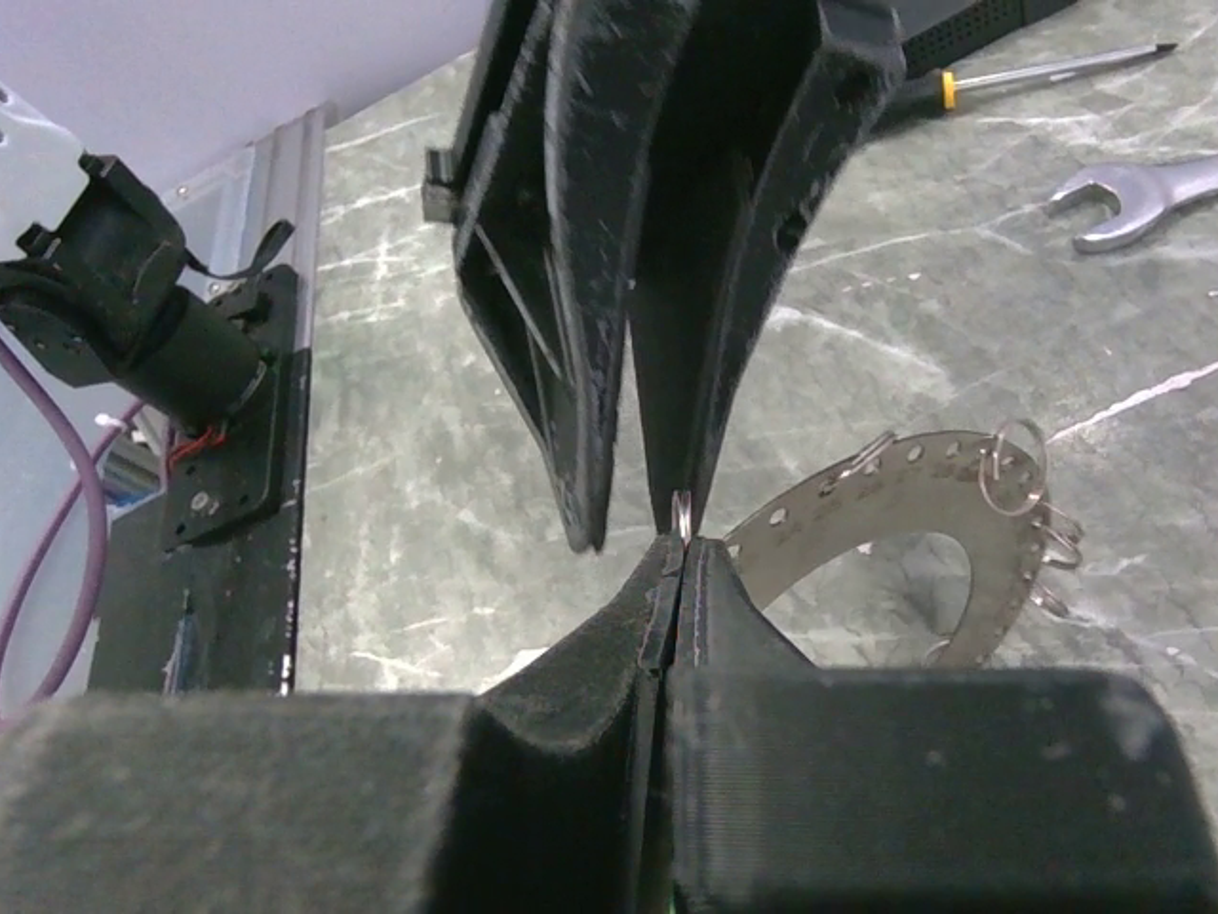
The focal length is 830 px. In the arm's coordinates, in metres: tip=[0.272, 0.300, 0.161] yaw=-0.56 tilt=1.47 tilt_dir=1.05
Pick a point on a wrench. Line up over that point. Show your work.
Wrench: at (1156, 189)
Spot straight below the gripper: (861, 757)
Error right in the picture: about 0.141 m
Error up in the picture: about 0.206 m
Picture right, in the arm's axes = (cos(yaw), sin(yaw)) = (cos(-0.56), sin(-0.56)) = (0.847, -0.531)
Picture up, in the arm's axes = (-sin(yaw), cos(yaw)) = (0.531, 0.847)
Move = error right * picture right + error up * picture up = 0.141 * (0.847, -0.531) + 0.206 * (0.531, 0.847) = (0.229, 0.100) m
New position = tip + move = (0.272, 0.300) + (0.229, 0.100) = (0.501, 0.400) m
Distance to move = sqrt(0.229^2 + 0.100^2) = 0.250 m
Already lined up (within 0.02 m)? 0.250 >= 0.02, so no
